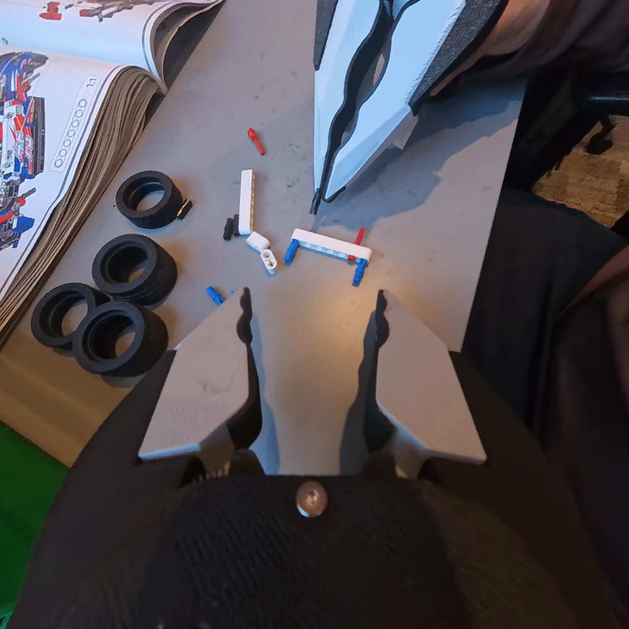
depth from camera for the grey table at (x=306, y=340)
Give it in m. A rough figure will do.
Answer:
0.16
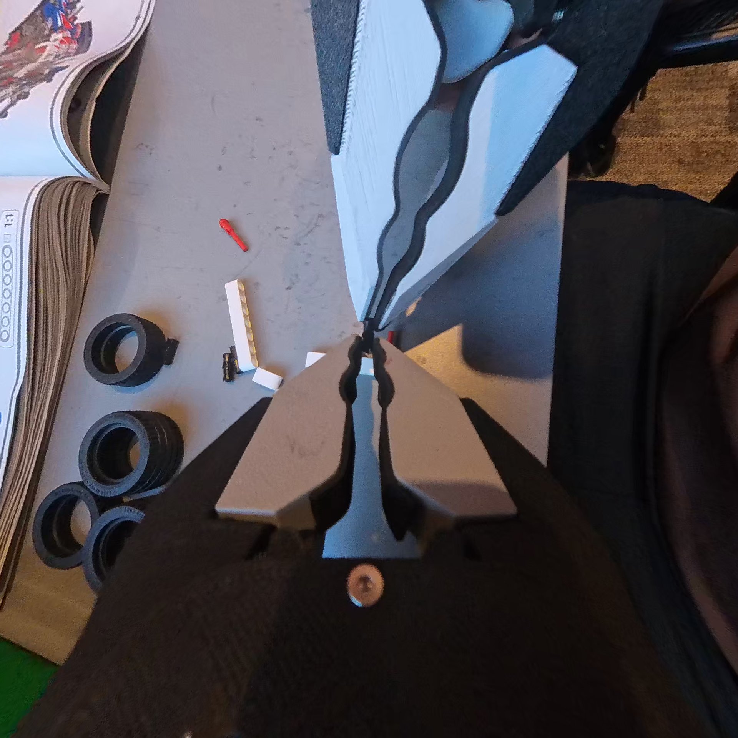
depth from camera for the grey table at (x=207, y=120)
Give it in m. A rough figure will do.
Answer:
0.22
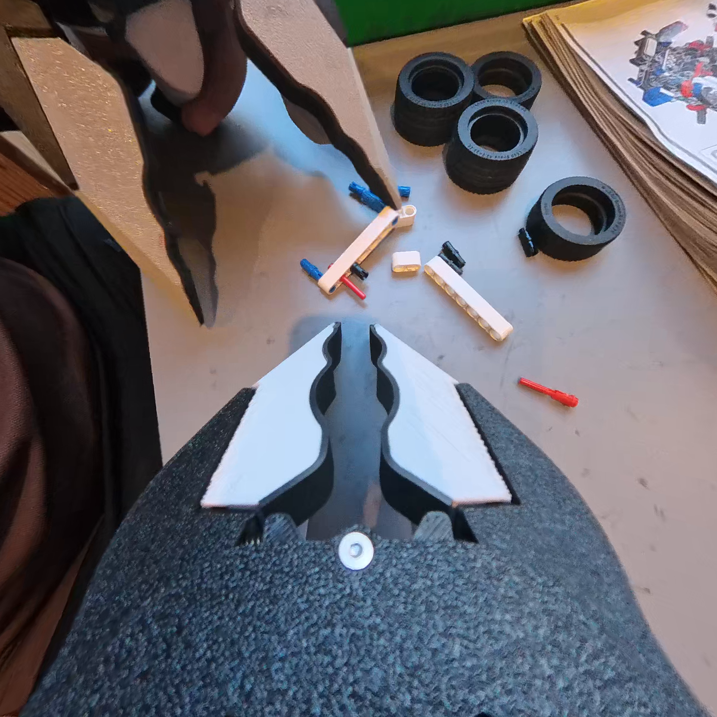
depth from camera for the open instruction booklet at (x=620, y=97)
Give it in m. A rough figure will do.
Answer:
0.16
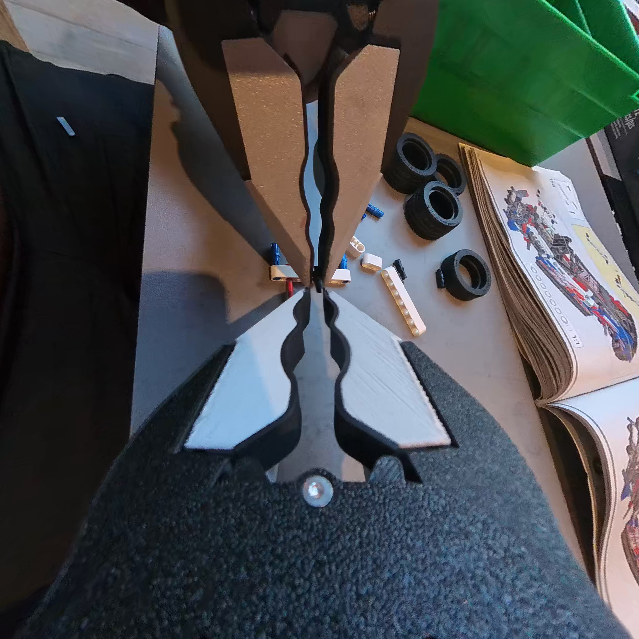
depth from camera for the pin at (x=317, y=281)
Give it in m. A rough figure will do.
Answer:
0.15
